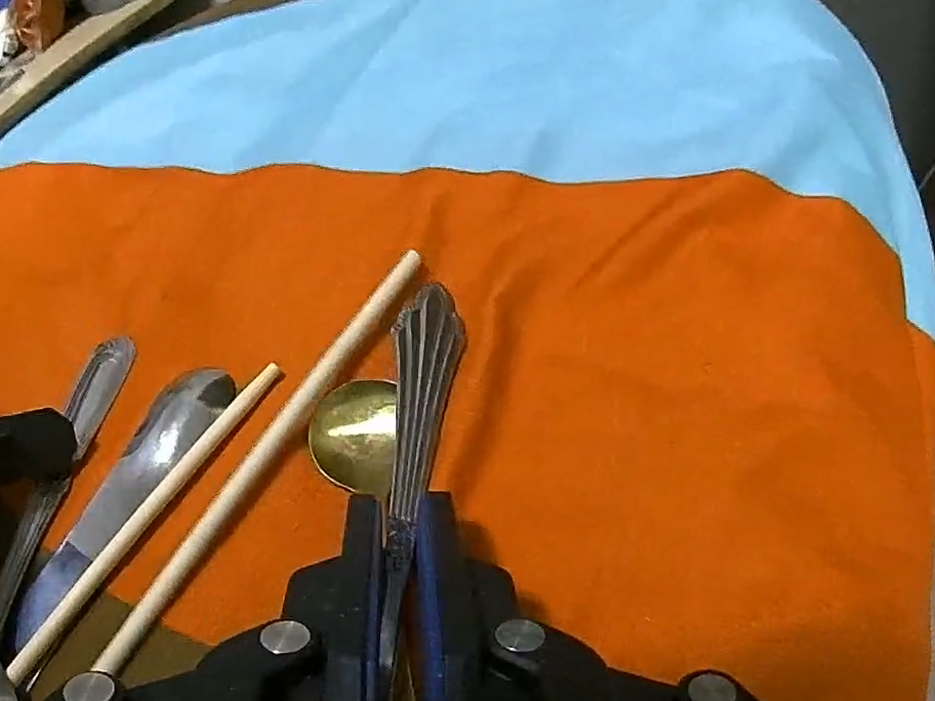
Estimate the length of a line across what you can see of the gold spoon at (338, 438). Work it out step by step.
Actual size ≈ 2.0 cm
Edges: (308, 438), (394, 440)
Size in pixels = √((394 - 308)² + (440 - 438)²) = 86 px
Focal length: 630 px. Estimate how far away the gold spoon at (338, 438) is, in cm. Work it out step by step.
Distance from the camera = focal length × actual size / size in pixels = 630 × 2.0 / 86 = 14.7 cm
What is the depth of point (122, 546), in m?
0.14
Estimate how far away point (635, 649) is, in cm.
10.1
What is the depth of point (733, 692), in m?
0.06
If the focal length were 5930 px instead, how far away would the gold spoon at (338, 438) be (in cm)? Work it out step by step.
Distance from the camera = focal length × actual size / size in pixels = 5930 × 2.0 / 86 = 137.9 cm
